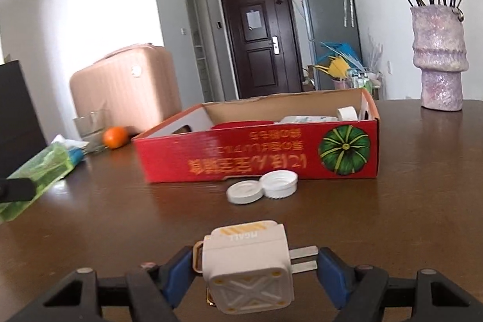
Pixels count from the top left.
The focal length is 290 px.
Query: If a sonar at the camera pinged, whose echo would come back last, the white plug adapter at (x=246, y=272) or the lids at (x=266, y=185)?
Result: the lids
Query: A lid slides in horizontally and hides the white plug adapter at (x=246, y=272) only after hiding the green bottle at (x=41, y=175). From which side of the image does it enter: right or left?
Result: left
Query: To bring the camera into contact with one of the green bottle at (x=41, y=175) or the white plug adapter at (x=246, y=272), which needs less travel?
Result: the white plug adapter
Query: If a robot correctly reported which side of the green bottle at (x=41, y=175) the white plug adapter at (x=246, y=272) is on, what did it report, right or left?
Result: right
